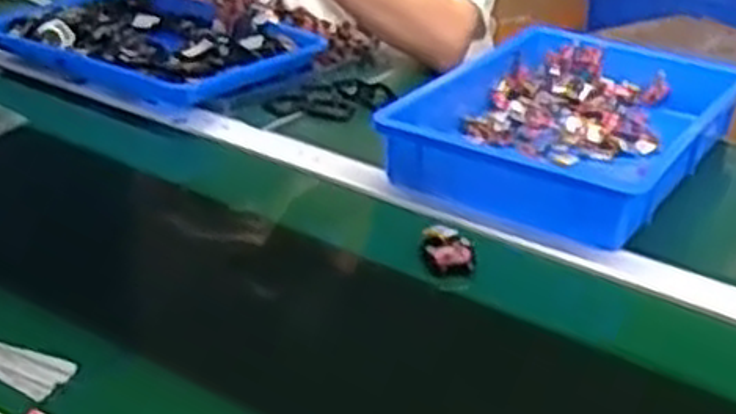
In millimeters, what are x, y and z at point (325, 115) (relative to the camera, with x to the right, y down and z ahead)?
(-43, -93, 1094)

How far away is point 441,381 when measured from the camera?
0.820 metres

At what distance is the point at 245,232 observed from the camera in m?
1.246

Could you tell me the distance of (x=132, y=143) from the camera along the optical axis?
3.672 ft

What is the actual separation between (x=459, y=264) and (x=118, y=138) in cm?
45.3

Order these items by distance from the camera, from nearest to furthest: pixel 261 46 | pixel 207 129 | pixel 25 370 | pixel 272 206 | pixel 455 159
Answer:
pixel 25 370 → pixel 455 159 → pixel 207 129 → pixel 261 46 → pixel 272 206

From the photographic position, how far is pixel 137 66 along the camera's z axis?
1.102 meters

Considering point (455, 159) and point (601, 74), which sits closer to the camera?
point (455, 159)

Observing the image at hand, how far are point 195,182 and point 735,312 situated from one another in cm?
58.8

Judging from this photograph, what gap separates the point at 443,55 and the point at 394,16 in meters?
0.070

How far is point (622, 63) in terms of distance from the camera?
3.723ft

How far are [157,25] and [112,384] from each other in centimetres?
62.8

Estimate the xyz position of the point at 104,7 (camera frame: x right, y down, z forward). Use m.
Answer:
(-0.299, -0.227, 1.223)

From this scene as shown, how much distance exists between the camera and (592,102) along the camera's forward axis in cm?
111.7

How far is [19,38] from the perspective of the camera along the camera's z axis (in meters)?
1.153

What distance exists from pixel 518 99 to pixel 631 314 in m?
0.348

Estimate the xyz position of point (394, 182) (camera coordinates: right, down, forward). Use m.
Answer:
(0.023, -0.021, 0.950)

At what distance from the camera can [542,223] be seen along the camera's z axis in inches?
34.96

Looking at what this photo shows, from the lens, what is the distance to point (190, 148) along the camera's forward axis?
111.9cm

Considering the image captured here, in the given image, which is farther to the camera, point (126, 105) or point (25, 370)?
point (126, 105)

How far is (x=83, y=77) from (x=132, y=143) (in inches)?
3.27

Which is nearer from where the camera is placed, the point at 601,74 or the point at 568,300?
the point at 568,300

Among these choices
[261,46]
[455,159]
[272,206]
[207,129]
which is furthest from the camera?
[272,206]
